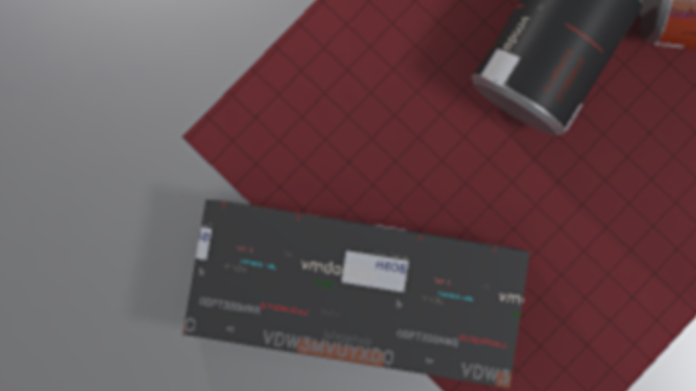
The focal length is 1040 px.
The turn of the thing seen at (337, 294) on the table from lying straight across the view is 9°.
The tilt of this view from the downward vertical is 2°.
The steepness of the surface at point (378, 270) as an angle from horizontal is 0°.
